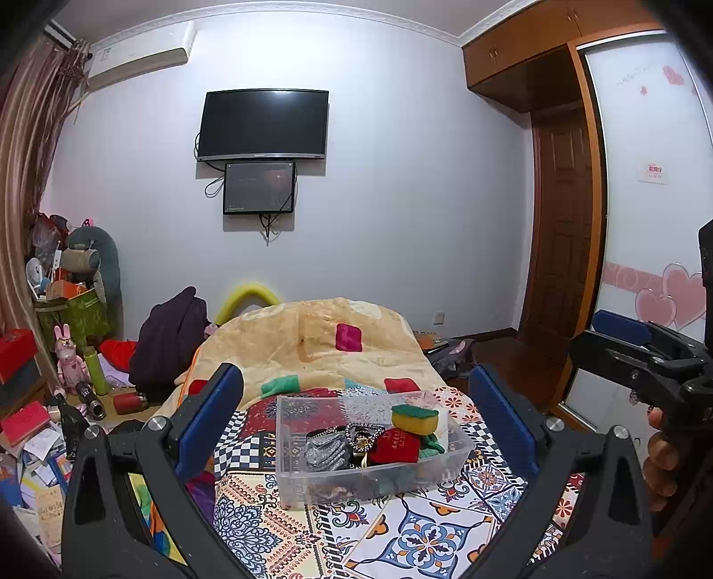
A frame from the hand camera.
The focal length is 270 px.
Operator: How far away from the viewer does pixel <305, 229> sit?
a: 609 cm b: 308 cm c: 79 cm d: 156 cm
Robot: d
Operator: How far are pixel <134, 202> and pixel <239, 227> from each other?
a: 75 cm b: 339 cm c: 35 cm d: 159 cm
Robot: a
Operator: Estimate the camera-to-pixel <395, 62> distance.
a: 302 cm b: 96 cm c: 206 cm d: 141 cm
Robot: d
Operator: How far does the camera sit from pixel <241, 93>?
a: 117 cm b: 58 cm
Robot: a
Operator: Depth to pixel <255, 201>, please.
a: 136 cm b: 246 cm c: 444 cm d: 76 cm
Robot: a
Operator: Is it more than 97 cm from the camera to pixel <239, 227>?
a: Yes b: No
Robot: a
